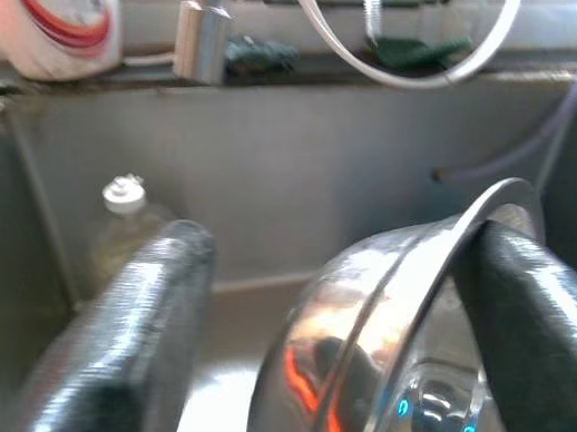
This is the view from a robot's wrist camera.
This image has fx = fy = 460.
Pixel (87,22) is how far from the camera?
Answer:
Looking through the camera, pixel (87,22) is about 0.330 m away.
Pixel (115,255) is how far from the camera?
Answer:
Looking through the camera, pixel (115,255) is about 0.347 m away.
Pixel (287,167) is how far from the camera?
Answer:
Looking through the camera, pixel (287,167) is about 0.414 m away.
